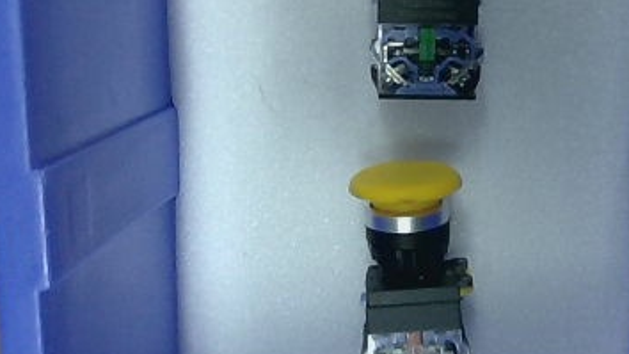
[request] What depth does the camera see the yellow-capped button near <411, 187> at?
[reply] 0.281 metres.
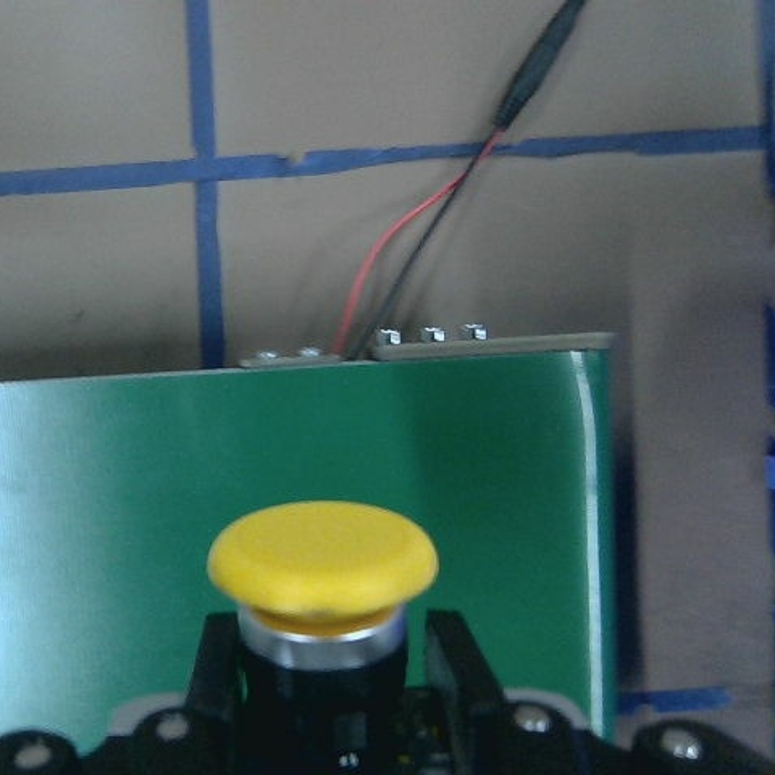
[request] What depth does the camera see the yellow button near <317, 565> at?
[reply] 0.137 metres.
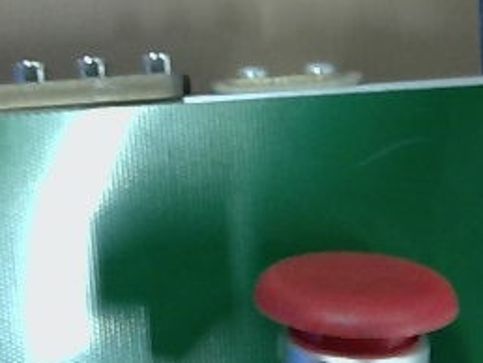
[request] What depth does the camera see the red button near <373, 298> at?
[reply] 0.175 metres.
